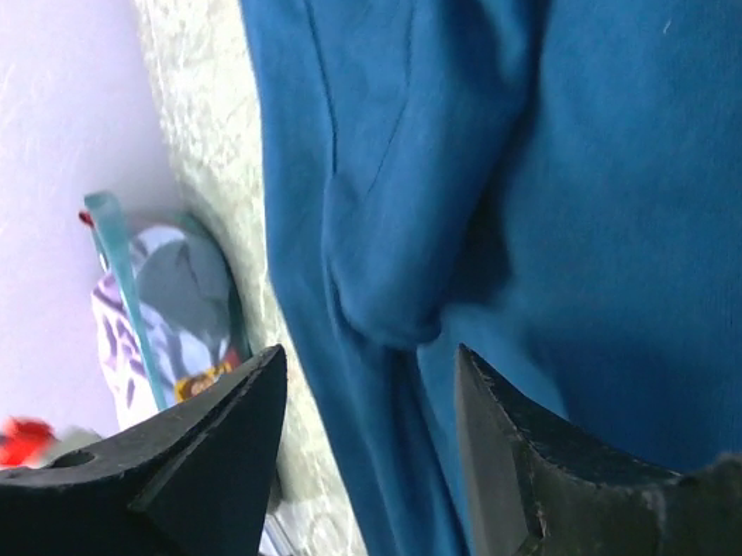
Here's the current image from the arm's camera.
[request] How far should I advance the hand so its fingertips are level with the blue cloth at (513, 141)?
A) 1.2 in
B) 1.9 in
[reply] A
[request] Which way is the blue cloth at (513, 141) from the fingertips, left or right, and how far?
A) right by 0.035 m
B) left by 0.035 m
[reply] A
